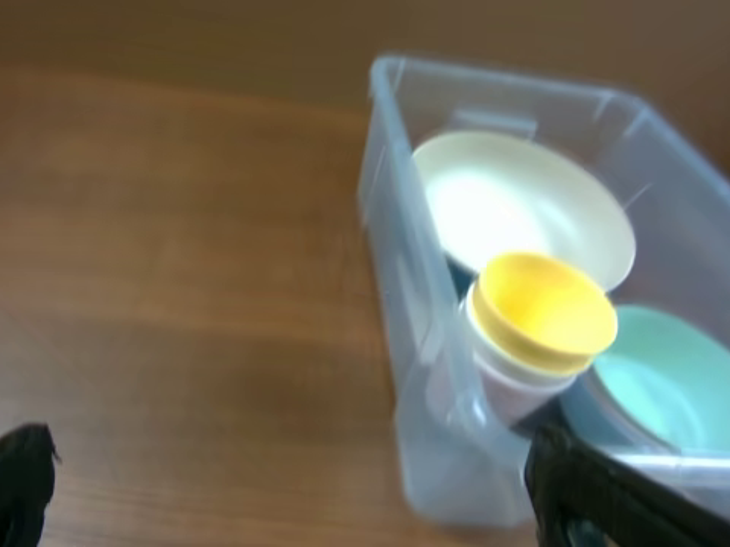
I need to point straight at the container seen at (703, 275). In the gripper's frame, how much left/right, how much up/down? Right 0.327 m; down 0.099 m
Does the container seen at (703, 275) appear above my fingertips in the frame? Yes
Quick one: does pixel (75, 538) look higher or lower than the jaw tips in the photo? Lower
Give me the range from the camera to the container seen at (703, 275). Roughly 0.390 m
